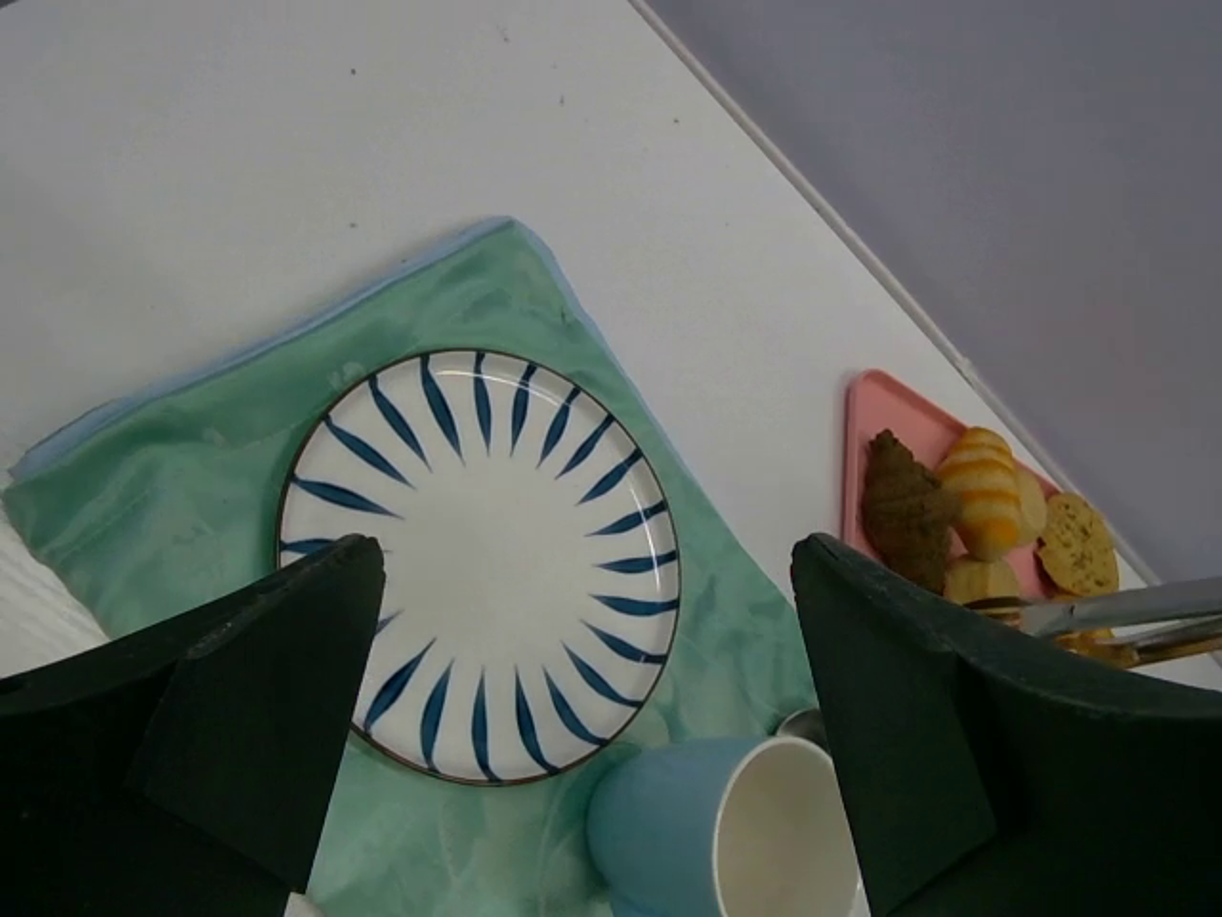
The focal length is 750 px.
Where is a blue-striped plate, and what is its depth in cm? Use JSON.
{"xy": [510, 501], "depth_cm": 36.3}
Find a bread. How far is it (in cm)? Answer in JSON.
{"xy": [1075, 553], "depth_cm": 63.8}
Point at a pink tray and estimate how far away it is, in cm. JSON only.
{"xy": [884, 402], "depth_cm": 58.0}
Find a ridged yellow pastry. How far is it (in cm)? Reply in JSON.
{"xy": [978, 467], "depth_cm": 55.5}
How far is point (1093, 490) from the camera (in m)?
0.754
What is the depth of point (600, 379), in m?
0.413
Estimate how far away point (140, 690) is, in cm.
7.4
